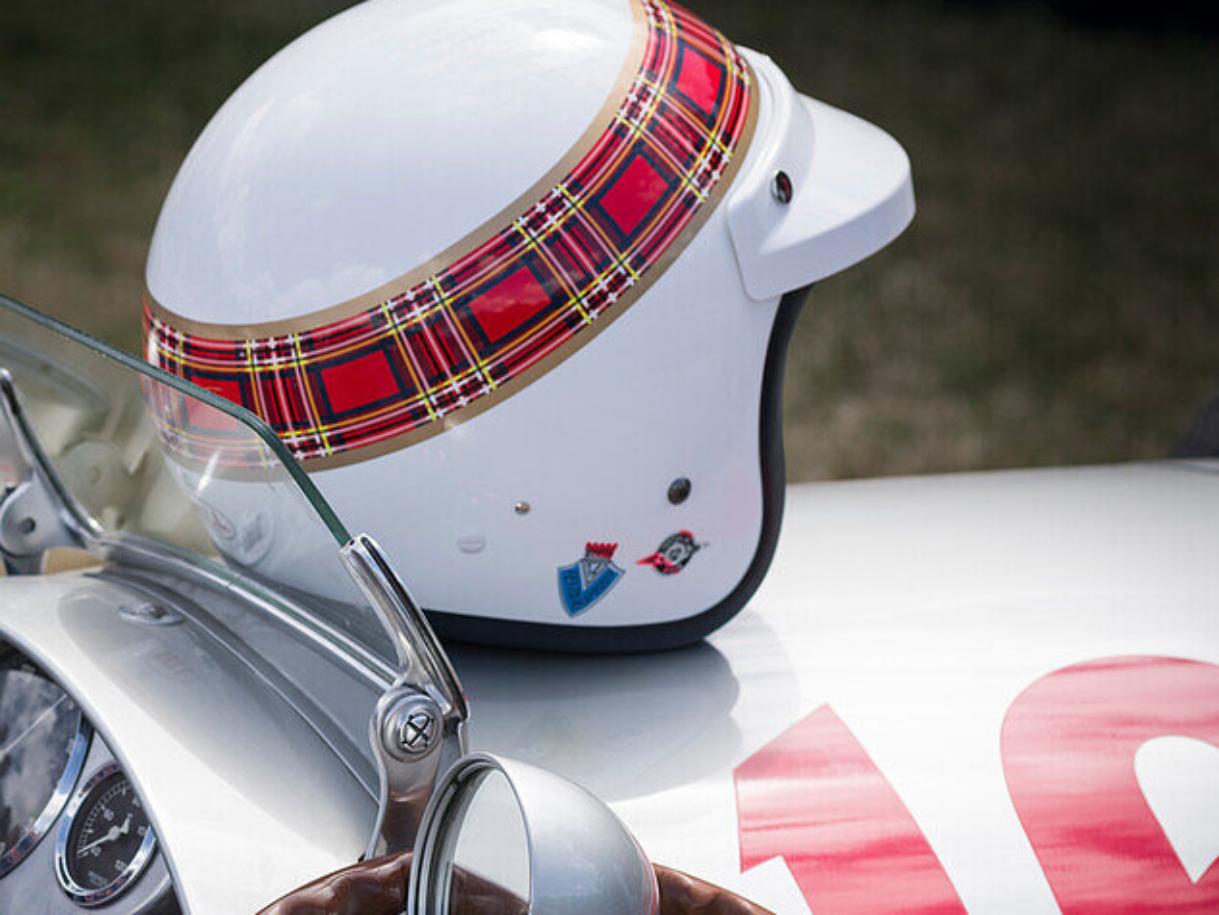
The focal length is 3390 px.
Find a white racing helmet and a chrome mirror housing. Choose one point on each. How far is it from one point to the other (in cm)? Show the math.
White racing helmet: pixel (520, 289), depth ~ 139.4 cm
Chrome mirror housing: pixel (522, 900), depth ~ 120.6 cm
Difference across the image ~ 25.3 cm
Depth difference = 139.4 - 120.6 = 18.8 cm
Straight-line distance = sqrt(difference across the image**2 + depth difference**2) = sqrt(25.3**2 + 18.8**2) = 31.5 cm
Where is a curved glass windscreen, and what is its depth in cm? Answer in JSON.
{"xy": [178, 472], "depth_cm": 143.4}
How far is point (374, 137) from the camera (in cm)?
140.7
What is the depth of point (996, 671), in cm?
148.2
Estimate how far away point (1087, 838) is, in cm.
140.8
